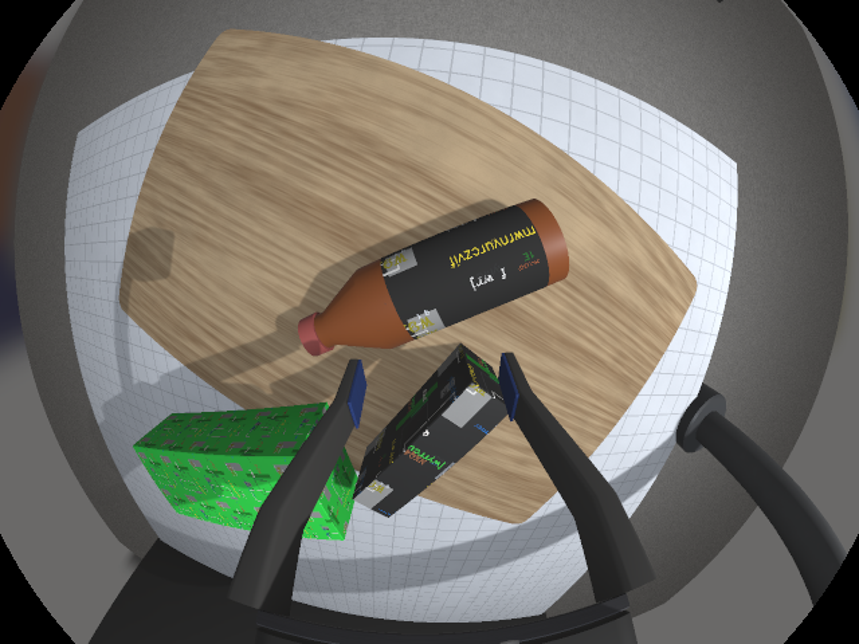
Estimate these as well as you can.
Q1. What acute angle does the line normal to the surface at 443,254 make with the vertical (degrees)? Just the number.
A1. 36

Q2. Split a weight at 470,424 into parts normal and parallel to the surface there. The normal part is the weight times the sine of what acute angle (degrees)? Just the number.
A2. 90

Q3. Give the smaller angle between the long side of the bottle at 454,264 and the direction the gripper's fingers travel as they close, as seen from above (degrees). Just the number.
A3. 20

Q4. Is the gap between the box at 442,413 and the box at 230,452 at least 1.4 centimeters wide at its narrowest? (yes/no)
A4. yes

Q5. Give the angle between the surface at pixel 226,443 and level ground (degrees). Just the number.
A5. 90

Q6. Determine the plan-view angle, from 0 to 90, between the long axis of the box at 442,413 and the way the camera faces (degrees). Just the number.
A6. 38

